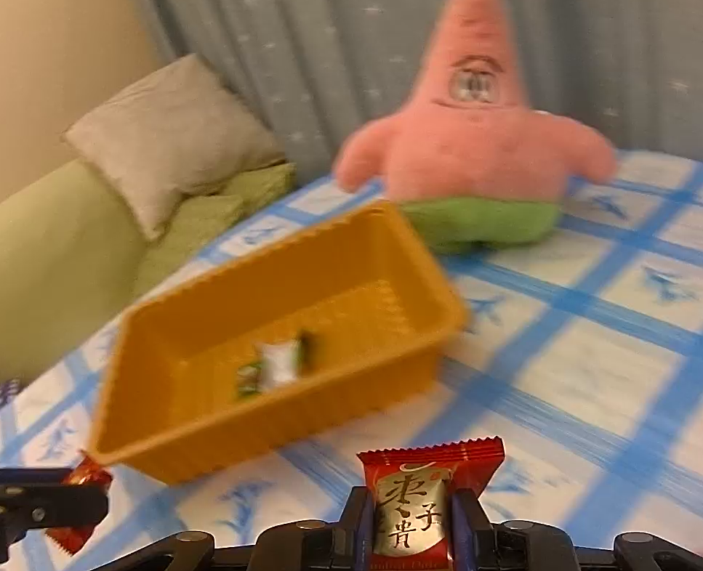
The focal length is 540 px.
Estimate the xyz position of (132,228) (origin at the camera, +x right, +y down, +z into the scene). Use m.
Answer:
(-0.579, -0.165, 1.360)

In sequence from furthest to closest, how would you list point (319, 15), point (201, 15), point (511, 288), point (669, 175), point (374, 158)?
1. point (201, 15)
2. point (319, 15)
3. point (669, 175)
4. point (374, 158)
5. point (511, 288)

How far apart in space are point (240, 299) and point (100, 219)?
39.74 inches

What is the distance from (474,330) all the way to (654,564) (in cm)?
34.2

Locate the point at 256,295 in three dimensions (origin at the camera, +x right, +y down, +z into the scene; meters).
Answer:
(-0.087, 0.008, 0.499)

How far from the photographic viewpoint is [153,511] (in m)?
0.354

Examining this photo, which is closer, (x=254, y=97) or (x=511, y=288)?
(x=511, y=288)

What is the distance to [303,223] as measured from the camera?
2.251ft

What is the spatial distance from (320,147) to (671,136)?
0.895 meters

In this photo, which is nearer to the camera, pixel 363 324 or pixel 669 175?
pixel 363 324

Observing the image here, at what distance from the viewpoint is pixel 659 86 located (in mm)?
561

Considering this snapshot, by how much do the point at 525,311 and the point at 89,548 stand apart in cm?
38.4

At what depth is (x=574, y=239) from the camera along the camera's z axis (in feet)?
1.558

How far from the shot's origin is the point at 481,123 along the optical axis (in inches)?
16.83

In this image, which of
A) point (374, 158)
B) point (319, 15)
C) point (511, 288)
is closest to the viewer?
point (511, 288)

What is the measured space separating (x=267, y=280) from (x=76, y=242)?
40.57 inches

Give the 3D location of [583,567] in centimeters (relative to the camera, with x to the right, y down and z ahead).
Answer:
(3.9, 4.8, 7.8)

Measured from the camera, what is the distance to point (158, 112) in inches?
51.45

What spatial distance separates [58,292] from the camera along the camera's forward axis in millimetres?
1282

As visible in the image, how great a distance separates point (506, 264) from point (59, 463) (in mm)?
452

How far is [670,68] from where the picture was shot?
0.523m

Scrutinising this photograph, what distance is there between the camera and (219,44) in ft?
4.417
